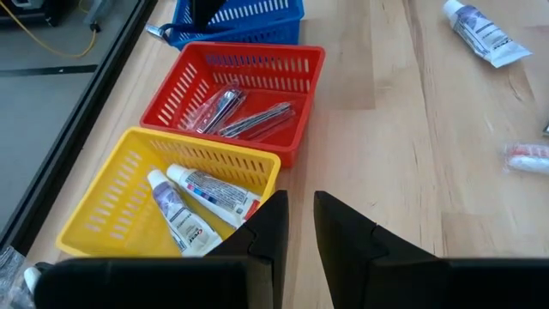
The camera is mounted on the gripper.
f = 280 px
- With pixel columns counted from the left edge, is the centre column minus the yellow basket located at (x=115, y=227)'s column negative or positive?
= positive
- If the yellow basket located at (x=115, y=227) were dragged vertically to the bottom of the photo, would the bottom-right quarter contain it?
= no
